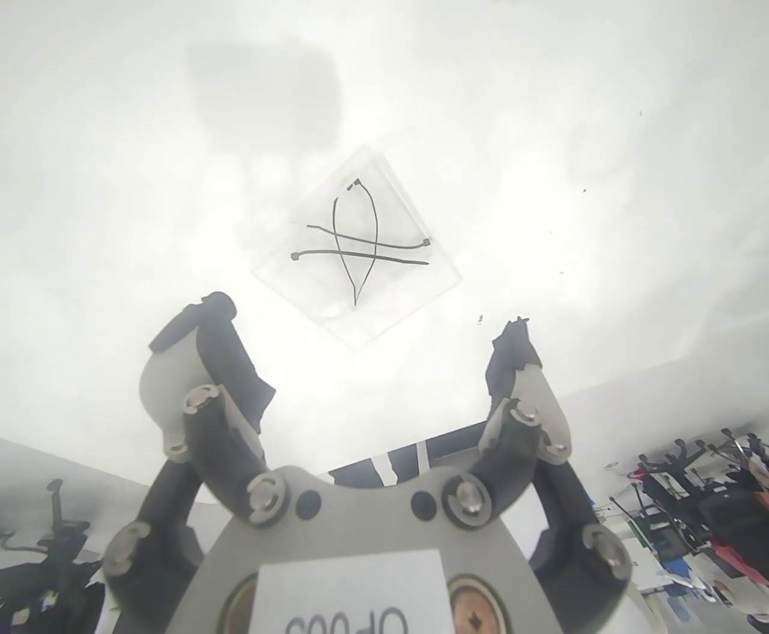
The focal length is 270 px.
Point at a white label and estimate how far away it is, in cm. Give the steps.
Pixel: (391, 593)
Edges: (256, 591), (447, 591)
Apparent span = 447 - 256 = 191 px
Physical span: about 3.4 cm
Distance from the camera = focal length * physical span / apparent span = 270 * 3.4 / 191 = 4.8 cm
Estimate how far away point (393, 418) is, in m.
0.352
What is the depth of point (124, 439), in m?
0.294
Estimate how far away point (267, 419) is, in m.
0.312
